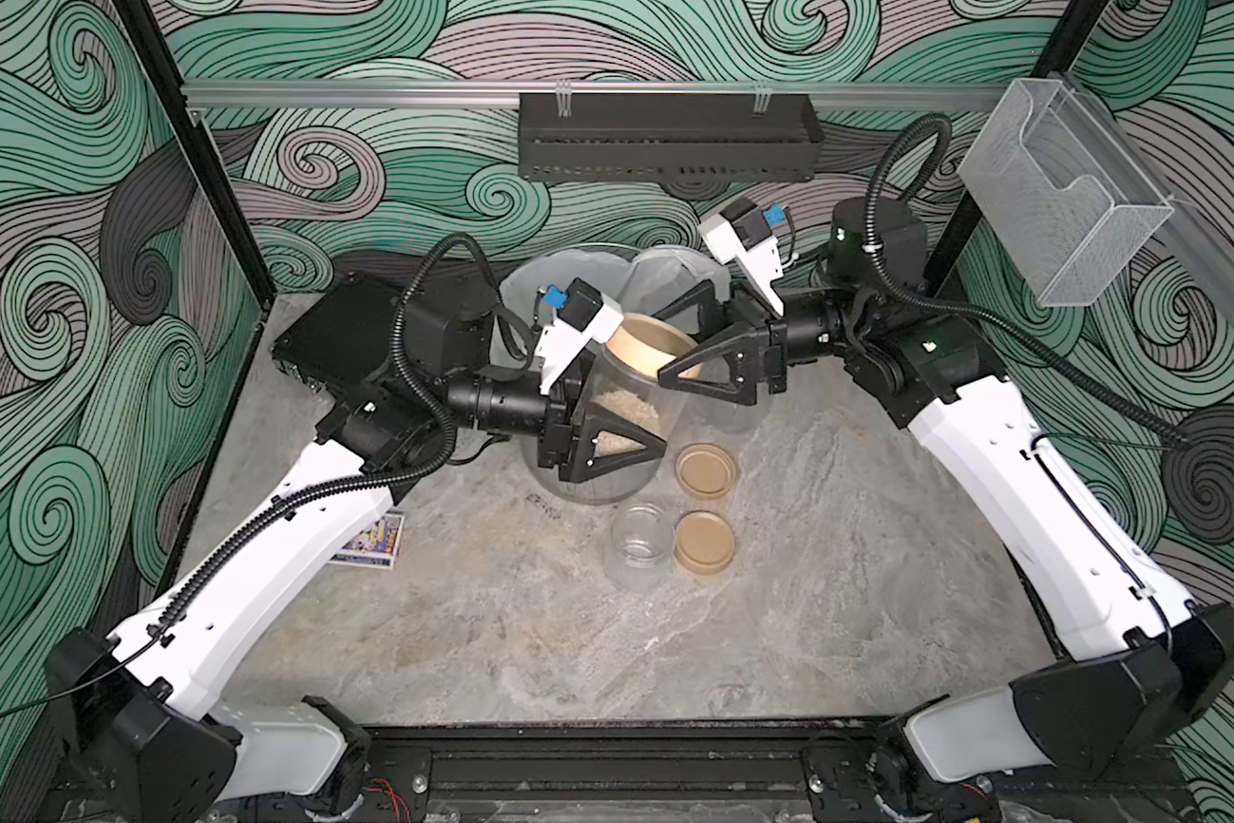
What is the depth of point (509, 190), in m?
1.133
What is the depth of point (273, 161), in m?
1.076
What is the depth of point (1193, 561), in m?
0.753
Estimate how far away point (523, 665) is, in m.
0.836
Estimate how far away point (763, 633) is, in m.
0.859
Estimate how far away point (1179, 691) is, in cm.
38.9
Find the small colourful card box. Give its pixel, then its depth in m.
(378, 547), 0.911 m
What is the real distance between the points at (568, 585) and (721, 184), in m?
0.662
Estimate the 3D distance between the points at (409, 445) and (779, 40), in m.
0.765
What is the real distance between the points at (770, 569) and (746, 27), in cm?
72.1
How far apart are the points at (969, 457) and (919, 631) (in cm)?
49.9
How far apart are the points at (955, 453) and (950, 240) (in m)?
0.809
